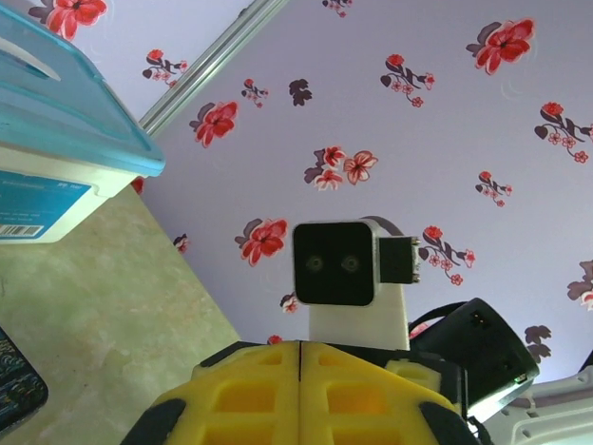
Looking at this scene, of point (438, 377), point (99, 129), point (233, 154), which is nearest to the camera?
point (438, 377)

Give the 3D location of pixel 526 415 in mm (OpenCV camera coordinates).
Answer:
(183, 153, 295)

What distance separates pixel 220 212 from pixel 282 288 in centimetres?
20.8

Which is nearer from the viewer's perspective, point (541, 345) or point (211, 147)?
point (541, 345)

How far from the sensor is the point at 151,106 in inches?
31.52

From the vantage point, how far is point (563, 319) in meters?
0.65

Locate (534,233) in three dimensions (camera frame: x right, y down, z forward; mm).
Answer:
(424, 19, 660)

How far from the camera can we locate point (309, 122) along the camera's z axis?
76.0cm

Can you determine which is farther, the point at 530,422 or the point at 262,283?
the point at 262,283

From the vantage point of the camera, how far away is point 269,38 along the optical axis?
0.79m

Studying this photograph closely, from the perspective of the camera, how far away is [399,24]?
72.7 cm

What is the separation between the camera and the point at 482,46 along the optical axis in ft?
2.27

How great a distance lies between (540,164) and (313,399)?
750mm

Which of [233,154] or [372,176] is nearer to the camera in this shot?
[372,176]

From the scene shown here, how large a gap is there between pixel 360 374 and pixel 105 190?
450 mm

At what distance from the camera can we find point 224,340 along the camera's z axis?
648mm

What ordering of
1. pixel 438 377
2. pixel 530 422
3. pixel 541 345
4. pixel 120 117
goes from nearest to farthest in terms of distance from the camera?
pixel 438 377, pixel 530 422, pixel 120 117, pixel 541 345

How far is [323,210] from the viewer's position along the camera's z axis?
74.6cm

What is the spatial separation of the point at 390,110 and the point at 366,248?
2.020 feet

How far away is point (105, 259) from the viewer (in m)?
0.55

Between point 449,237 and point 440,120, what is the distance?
22.1 cm

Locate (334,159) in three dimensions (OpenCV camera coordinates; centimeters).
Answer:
(7.5, -12.6, 74.6)

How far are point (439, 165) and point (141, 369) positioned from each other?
594mm
